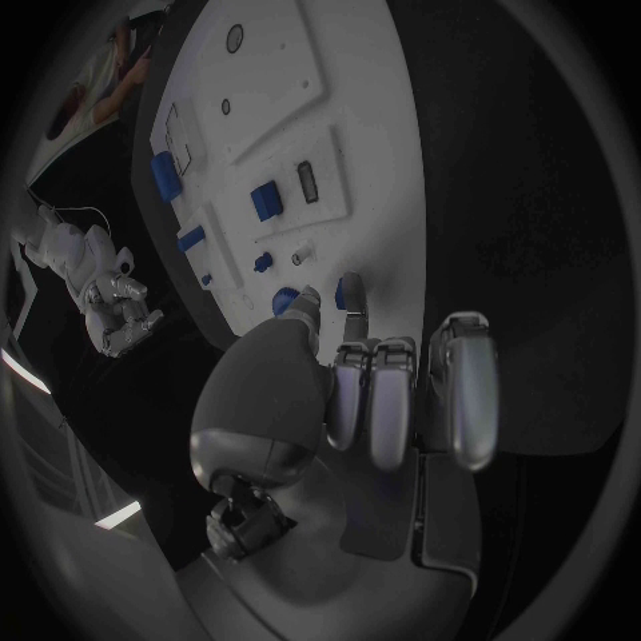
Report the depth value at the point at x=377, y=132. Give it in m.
0.083m
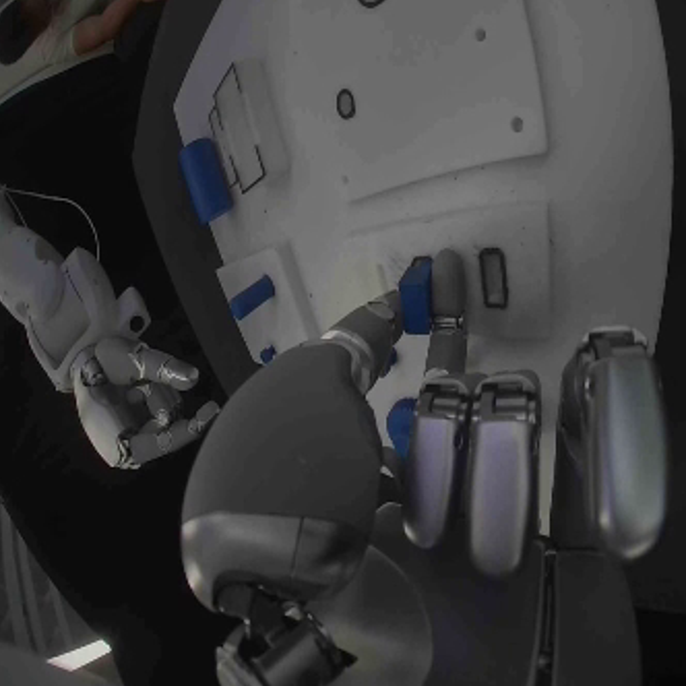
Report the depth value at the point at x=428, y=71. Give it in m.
0.091m
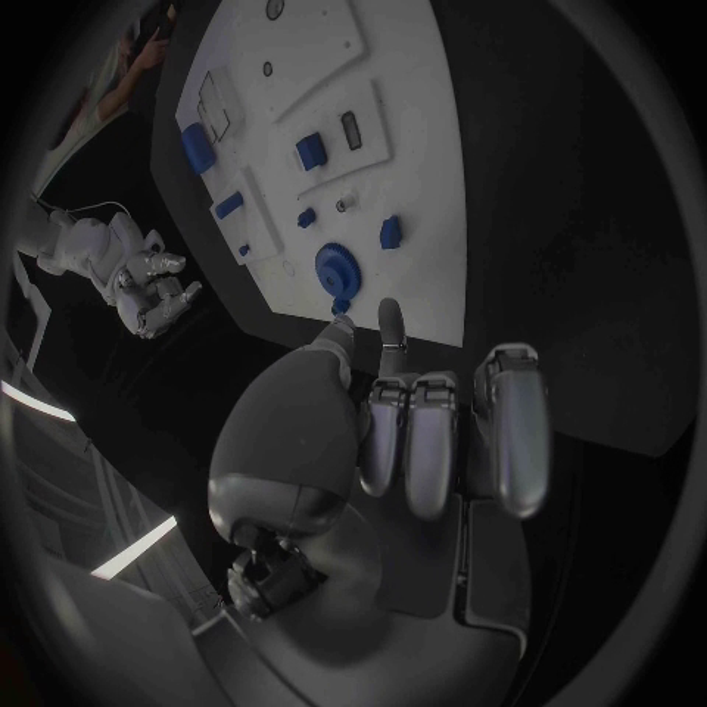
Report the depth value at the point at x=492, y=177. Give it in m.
0.099m
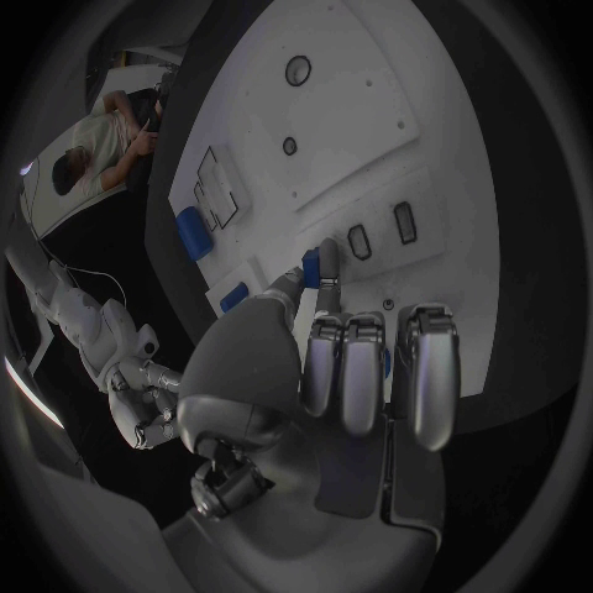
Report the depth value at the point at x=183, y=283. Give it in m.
0.361m
